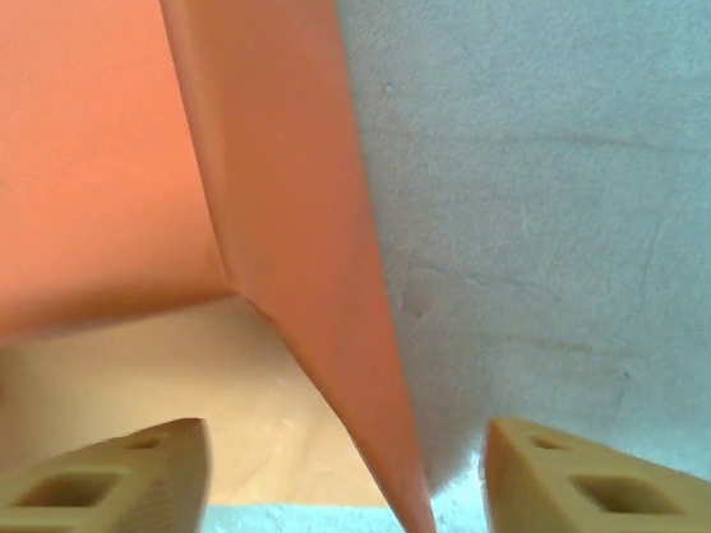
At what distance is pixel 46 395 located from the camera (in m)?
0.132

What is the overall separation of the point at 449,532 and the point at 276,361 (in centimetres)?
6.0

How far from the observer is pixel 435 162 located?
0.115 meters

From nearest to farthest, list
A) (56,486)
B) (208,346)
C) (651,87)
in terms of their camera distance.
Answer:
1. (56,486)
2. (651,87)
3. (208,346)

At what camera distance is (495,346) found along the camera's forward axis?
0.379ft

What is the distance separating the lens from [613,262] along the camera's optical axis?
0.349ft

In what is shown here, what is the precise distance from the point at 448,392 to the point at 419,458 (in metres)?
0.017

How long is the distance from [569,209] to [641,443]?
5.2 cm

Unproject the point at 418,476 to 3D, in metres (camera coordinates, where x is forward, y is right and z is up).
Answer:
(0.116, 0.014, -0.048)

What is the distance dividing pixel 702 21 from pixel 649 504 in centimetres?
8.9

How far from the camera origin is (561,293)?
0.362ft

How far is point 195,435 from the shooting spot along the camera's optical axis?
8.9 cm

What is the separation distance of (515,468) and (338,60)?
3.58 inches

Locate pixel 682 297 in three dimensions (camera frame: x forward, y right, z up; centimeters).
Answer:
(10.3, 6.7, -0.6)

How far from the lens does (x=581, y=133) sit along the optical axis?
106mm

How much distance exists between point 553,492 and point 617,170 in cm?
6.8

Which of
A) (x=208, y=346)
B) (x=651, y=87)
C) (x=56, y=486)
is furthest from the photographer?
(x=208, y=346)

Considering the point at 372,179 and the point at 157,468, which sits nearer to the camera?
the point at 157,468

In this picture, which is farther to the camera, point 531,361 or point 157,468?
point 531,361

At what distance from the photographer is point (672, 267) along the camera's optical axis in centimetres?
10.3

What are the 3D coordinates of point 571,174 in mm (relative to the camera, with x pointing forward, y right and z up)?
(107, 46, 20)

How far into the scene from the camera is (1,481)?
0.224ft

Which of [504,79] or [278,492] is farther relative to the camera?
[278,492]
